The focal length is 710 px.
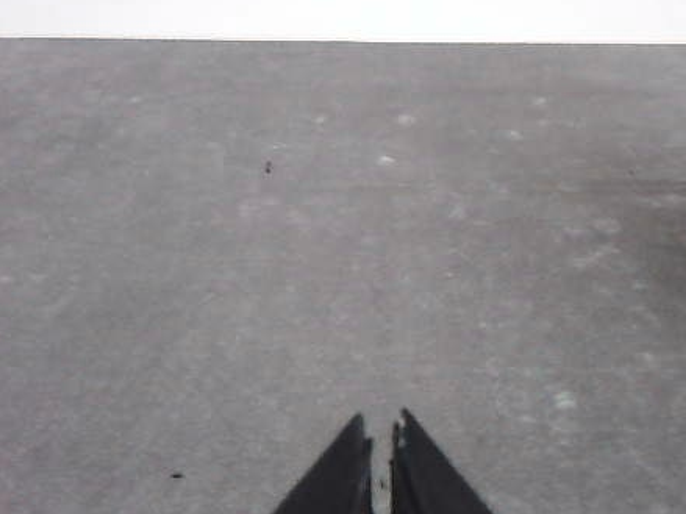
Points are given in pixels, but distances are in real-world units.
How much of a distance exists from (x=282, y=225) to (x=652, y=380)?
20.8 cm

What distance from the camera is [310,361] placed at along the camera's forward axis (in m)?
0.304

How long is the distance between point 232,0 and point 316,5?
0.079 metres

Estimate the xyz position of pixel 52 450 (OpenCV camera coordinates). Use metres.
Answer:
(-0.106, 0.071, 0.266)

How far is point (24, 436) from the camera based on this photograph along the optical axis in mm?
273

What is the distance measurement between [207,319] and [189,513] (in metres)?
0.106

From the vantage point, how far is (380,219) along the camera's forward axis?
405mm

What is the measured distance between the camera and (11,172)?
458 mm

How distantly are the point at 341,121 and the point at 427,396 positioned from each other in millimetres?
290

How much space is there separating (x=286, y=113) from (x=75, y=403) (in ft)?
1.013

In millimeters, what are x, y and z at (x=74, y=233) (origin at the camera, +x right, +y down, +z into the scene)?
(-145, -13, 395)

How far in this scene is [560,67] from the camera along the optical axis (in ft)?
2.049

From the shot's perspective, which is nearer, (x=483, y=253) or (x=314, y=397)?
(x=314, y=397)

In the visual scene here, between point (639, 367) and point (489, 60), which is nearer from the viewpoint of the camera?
point (639, 367)

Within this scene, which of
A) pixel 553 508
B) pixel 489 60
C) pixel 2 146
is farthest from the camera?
pixel 489 60

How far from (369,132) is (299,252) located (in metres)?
0.163

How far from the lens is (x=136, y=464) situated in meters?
0.260

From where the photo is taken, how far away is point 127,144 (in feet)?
1.615

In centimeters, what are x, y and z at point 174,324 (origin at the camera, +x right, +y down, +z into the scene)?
(-7.6, 3.1, 32.7)

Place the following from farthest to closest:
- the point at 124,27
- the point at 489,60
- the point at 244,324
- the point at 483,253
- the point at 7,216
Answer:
1. the point at 124,27
2. the point at 489,60
3. the point at 7,216
4. the point at 483,253
5. the point at 244,324

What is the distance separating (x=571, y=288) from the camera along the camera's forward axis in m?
0.346

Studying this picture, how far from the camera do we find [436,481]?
9.9cm

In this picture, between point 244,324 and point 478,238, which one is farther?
point 478,238
